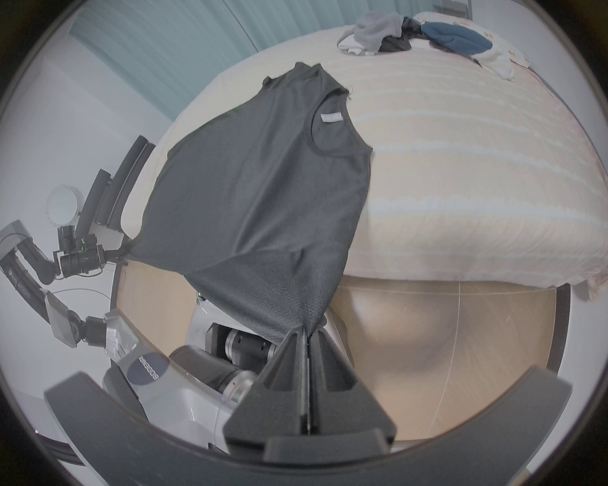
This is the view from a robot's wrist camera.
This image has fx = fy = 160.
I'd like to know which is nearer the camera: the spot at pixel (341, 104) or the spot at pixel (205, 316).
spot at pixel (341, 104)
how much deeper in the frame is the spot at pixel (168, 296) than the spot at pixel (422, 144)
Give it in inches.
28.8
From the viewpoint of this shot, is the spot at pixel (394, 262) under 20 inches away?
Yes.
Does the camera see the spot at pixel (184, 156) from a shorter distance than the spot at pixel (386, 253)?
No.
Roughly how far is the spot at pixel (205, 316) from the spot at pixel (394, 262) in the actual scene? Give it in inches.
19.2
